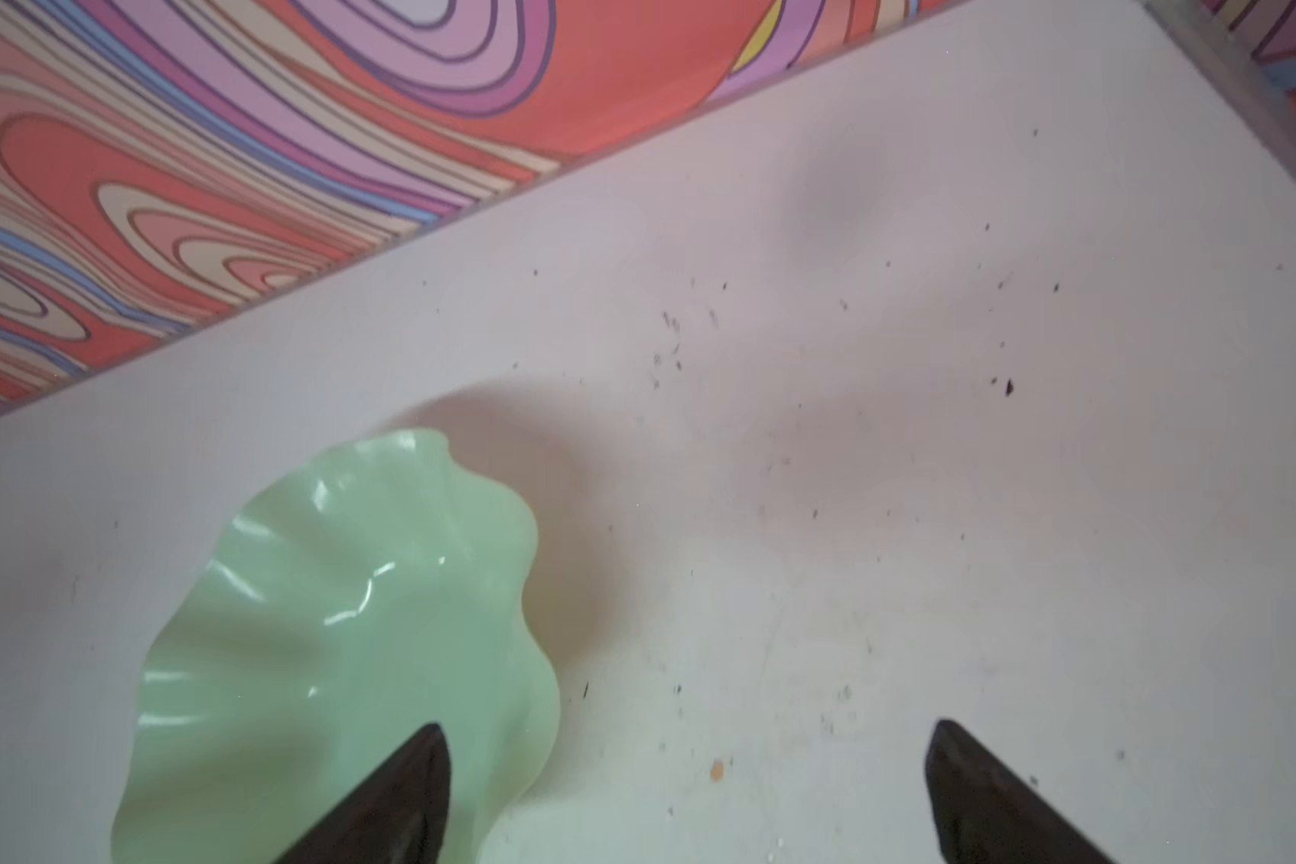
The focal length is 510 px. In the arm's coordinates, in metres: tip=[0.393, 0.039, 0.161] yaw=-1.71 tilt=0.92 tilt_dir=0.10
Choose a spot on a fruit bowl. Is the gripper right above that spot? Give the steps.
Fruit bowl: at (349, 629)
Spot straight below the gripper: (782, 719)
Gap right in the image ≈ -0.249 m
Gap up in the image ≈ 0.045 m
Image right, in the arm's axes = (cos(yaw), sin(yaw)) = (cos(-1.71), sin(-1.71)) = (-0.139, -0.990)
Image up, in the arm's axes = (-sin(yaw), cos(yaw)) = (0.990, -0.139)
Move = gap right × image right + gap up × image up = -0.249 × (-0.139, -0.990) + 0.045 × (0.990, -0.139) = (0.079, 0.240) m
Goal = tip + move = (0.393, 0.039) + (0.079, 0.240) = (0.472, 0.279) m
Length of the move = √(0.079² + 0.240²) = 0.253 m
Lined up (within 0.02 m)? 0.253 ≥ 0.02, so no
